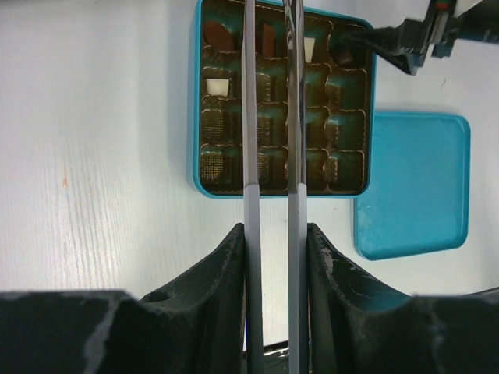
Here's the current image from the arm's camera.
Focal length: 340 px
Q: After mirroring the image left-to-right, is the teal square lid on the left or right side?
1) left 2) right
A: 1
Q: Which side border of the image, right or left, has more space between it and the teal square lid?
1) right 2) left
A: 2
